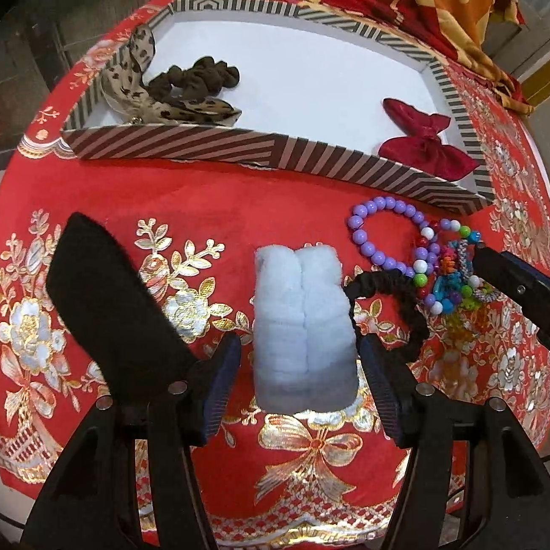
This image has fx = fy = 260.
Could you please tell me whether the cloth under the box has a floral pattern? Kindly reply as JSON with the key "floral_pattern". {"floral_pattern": "yes"}
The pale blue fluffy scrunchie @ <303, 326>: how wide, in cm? 4.5 cm
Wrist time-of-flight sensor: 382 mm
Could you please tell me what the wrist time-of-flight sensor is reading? It reads 382 mm.
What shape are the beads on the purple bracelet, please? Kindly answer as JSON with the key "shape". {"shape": "round"}
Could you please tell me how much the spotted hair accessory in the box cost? I'm sorry, but I can't tell its price from the photo.
